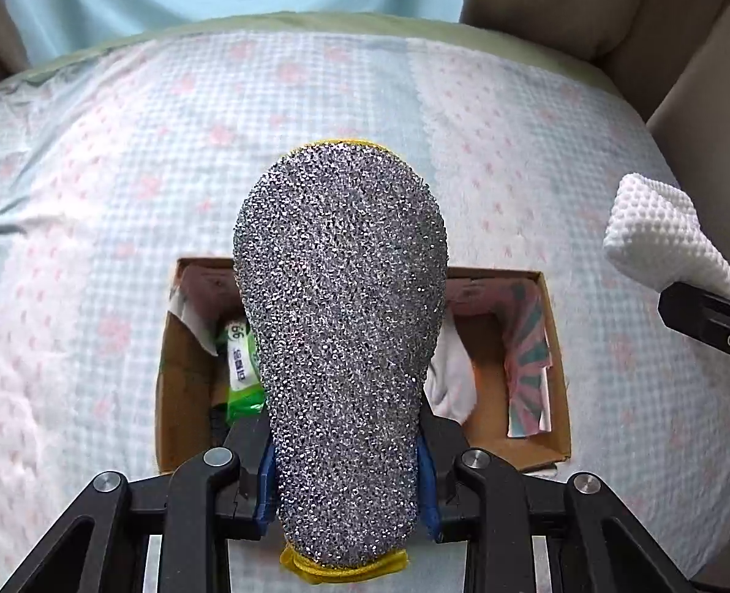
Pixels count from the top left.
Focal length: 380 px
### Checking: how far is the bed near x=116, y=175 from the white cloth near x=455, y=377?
Around 48.7 cm.

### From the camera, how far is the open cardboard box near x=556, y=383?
Around 28.4 cm.

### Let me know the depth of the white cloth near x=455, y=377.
Around 30.9 cm.

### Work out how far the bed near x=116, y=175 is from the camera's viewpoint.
Around 41.4 cm.

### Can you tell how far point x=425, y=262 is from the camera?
Around 8.8 cm.

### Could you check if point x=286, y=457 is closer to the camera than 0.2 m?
Yes.

